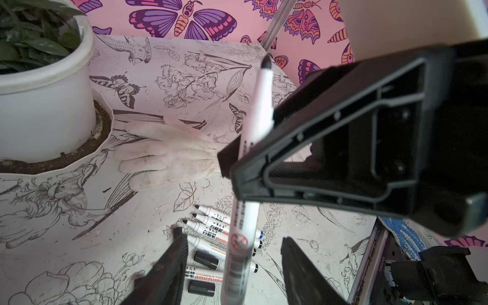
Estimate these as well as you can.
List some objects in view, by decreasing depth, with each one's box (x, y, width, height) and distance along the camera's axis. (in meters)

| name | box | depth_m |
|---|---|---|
| white glove | [115, 116, 107, 75] | 0.315 |
| black marker cap | [194, 251, 25, 19] | 0.247 |
| black marker cap | [188, 280, 27, 17] | 0.230 |

